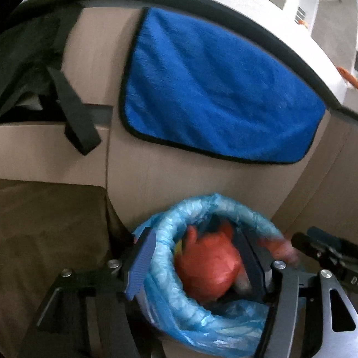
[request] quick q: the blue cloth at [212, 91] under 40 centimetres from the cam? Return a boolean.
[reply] True
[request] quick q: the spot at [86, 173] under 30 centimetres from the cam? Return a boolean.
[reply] True
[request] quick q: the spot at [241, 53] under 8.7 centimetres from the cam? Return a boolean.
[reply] False
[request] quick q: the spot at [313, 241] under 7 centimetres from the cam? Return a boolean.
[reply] False
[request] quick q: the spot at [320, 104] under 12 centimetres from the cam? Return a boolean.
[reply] False
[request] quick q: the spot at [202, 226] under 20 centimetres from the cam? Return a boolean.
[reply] False
